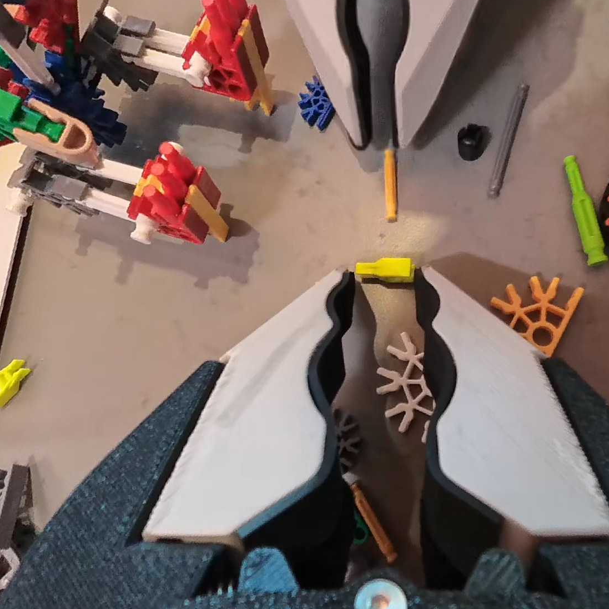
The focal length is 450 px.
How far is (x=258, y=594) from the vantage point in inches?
2.21

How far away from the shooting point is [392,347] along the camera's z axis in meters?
0.143

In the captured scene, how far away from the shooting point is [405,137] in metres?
0.145

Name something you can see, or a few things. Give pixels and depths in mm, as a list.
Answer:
- colourful built model (1, 29): 145 mm
- orange fan connector (540, 312): 127 mm
- white snowflake connector (407, 381): 138 mm
- green rod (584, 211): 127 mm

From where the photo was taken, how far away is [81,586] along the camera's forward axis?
2.46 inches

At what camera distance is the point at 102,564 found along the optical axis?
64 millimetres

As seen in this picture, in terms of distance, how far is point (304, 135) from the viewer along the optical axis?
0.580ft

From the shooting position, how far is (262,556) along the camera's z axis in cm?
6.0
